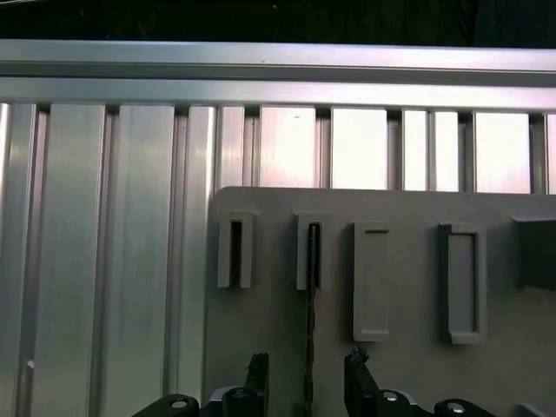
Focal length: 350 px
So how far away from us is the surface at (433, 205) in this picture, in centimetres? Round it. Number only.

18

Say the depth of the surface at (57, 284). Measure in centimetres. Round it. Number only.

19

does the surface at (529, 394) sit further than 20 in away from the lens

No.

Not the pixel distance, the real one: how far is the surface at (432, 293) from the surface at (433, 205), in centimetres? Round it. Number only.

5

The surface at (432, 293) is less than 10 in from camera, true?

Yes.

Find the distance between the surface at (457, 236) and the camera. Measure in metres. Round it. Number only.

0.17

